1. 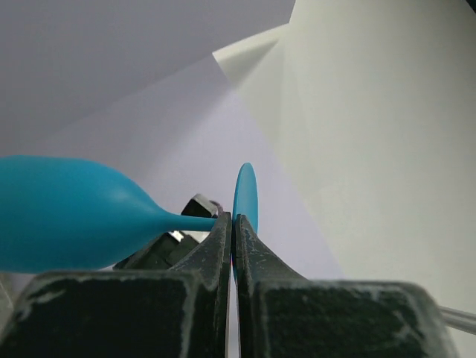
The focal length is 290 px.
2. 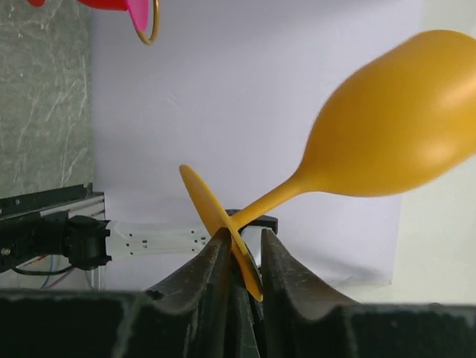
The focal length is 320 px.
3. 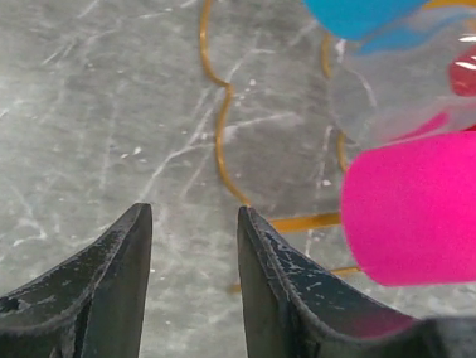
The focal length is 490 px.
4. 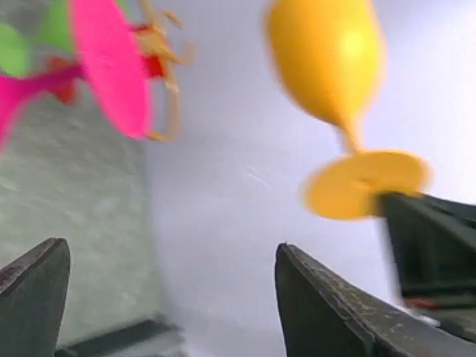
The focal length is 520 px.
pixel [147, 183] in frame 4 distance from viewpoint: 97 cm
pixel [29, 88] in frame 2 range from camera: 59 cm
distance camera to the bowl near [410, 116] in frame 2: 15 cm
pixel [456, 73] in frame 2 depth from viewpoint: 15 cm
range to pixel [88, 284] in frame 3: 9 cm
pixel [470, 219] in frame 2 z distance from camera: 84 cm
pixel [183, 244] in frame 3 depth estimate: 42 cm
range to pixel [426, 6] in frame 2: 78 cm
